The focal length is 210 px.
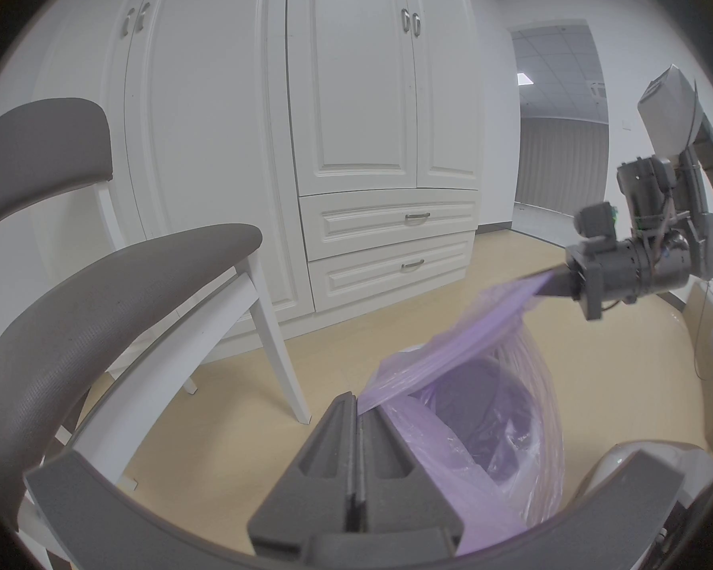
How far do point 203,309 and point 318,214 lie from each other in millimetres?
436

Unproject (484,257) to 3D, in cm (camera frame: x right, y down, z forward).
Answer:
(86.1, -18.8, 126.3)

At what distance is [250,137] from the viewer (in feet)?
1.273

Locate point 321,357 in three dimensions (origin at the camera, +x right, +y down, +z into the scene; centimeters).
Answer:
(-10.8, 22.3, 60.9)

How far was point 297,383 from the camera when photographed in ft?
1.208

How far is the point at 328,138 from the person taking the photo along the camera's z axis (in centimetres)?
47.1

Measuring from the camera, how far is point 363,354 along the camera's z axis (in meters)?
0.614

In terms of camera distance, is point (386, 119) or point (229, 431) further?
point (386, 119)

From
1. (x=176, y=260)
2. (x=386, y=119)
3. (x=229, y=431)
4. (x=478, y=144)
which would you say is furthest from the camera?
(x=478, y=144)

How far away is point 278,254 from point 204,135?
35.4 cm

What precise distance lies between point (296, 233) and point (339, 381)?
0.421m

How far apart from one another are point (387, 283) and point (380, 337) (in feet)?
0.671

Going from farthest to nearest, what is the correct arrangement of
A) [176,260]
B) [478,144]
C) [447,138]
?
[478,144], [447,138], [176,260]

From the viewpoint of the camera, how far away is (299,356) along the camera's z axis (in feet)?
2.011

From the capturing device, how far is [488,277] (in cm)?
102.3

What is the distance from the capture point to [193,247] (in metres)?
0.147

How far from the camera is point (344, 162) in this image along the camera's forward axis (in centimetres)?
51.7

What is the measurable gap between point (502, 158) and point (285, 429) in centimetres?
252.3

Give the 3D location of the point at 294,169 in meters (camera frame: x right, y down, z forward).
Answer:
(-0.155, -0.292, 0.471)

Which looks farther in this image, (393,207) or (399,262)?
(399,262)

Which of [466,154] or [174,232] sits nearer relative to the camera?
[174,232]

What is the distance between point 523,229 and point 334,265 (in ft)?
8.735

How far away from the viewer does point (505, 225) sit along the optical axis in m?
1.995
